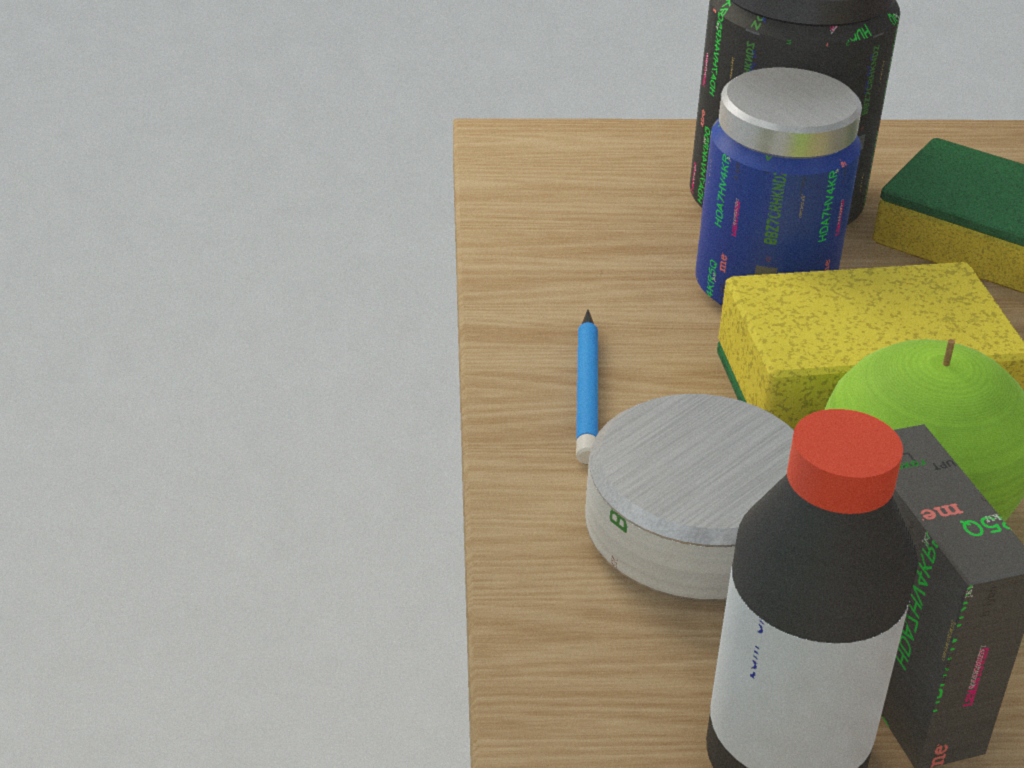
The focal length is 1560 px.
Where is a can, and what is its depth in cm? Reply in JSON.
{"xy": [681, 488], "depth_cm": 55.7}
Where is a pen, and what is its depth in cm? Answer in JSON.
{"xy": [587, 388], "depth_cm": 64.6}
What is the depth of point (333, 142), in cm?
257.2
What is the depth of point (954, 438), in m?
0.54
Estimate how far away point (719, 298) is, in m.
0.70
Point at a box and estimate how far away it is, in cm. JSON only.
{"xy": [952, 610], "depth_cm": 46.3}
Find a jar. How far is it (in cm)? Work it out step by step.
Pixel: (778, 177)
Edges: (770, 273), (794, 68)
Apparent size = √((794 - 770)² + (273 - 68)²) = 206 px
Real size ≈ 9.1 cm
Depth = focal length × real size / apparent size = 1560 × 9.1 / 206 = 68.9 cm
